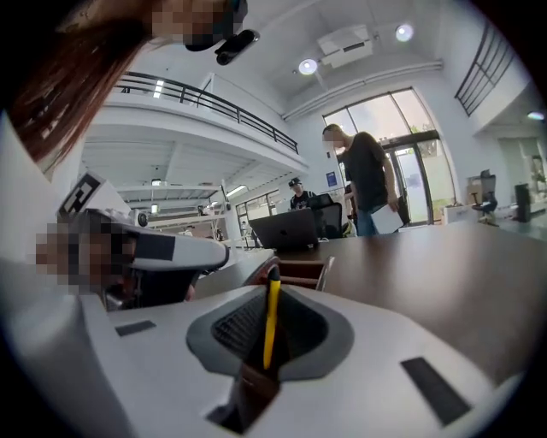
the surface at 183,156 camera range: 2.10m
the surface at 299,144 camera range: 4.22m
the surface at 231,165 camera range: 3.14m
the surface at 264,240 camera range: 0.66m
